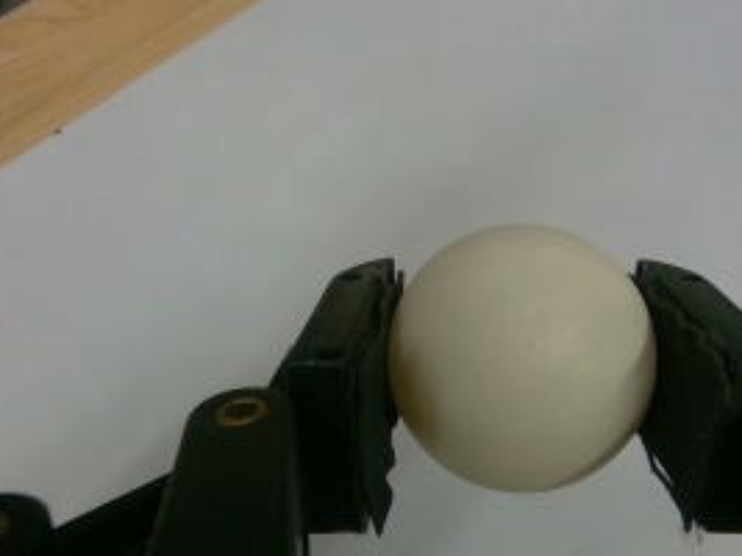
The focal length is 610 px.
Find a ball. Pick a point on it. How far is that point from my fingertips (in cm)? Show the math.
Where the fingertips would meet: at (509, 329), depth ~ 11.4 cm
Ball: at (521, 334), depth ~ 7.4 cm
Forward = object depth - fingertip depth = 7.4 - 11.4 = -4.0 cm
Right of the fingertips ~ -0.2 cm
Down from the fingertips ~ -0.2 cm
Total distance = sqrt(forward**2 + right**2 + down**2) = sqrt((-4.0)**2 + (-0.2)**2 + (-0.2)**2) = 4.0 cm
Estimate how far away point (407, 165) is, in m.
0.228
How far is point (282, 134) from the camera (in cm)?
23.2
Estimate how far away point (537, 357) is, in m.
0.074
